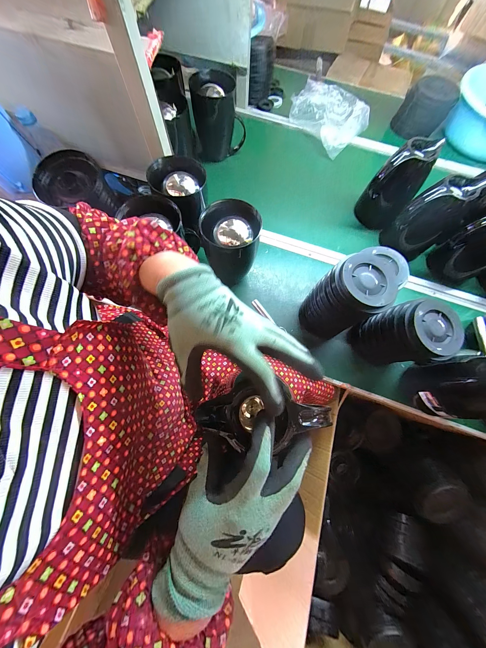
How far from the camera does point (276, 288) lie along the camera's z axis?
1.988ft

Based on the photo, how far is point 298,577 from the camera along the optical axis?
44.7 centimetres

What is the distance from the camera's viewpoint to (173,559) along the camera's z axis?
0.19 metres

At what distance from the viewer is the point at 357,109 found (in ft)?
2.55

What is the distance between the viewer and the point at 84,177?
1.585ft

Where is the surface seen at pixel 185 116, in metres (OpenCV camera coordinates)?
(-0.152, -0.545, 0.567)

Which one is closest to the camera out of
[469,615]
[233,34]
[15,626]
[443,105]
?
[15,626]

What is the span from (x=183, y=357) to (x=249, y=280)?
428mm

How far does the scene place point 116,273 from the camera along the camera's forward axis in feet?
0.82

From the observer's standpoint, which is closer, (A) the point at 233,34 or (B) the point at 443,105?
(A) the point at 233,34

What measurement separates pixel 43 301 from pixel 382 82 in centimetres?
189.3

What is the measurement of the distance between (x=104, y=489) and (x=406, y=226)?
81.2 cm

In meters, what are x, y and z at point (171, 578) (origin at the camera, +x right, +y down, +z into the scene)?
(-0.063, 0.222, 0.188)

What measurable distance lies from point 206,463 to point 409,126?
4.290ft

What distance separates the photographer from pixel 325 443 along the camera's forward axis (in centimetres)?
52.2

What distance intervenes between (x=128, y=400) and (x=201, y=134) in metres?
0.85

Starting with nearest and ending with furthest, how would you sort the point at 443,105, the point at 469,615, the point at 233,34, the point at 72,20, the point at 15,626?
1. the point at 15,626
2. the point at 72,20
3. the point at 469,615
4. the point at 233,34
5. the point at 443,105

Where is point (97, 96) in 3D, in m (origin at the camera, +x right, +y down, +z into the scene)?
(-0.316, -0.495, 0.470)

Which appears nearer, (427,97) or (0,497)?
(0,497)

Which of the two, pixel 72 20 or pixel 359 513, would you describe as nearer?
pixel 72 20

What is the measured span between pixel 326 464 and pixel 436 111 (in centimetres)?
125.3

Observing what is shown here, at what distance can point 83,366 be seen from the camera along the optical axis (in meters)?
0.21

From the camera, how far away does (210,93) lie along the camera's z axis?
0.60 m
